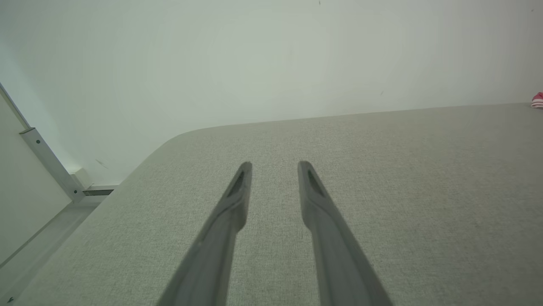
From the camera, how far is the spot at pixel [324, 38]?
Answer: The spot at pixel [324, 38] sits about 22.2 inches away.
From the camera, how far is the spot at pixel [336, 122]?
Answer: The spot at pixel [336, 122] sits about 17.4 inches away.
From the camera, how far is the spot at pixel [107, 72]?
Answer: The spot at pixel [107, 72] sits about 26.0 inches away.
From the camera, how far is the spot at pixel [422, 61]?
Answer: The spot at pixel [422, 61] sits about 22.6 inches away.
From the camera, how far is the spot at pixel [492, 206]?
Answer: The spot at pixel [492, 206] sits about 8.5 inches away.
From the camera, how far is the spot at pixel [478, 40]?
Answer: The spot at pixel [478, 40] sits about 20.9 inches away.
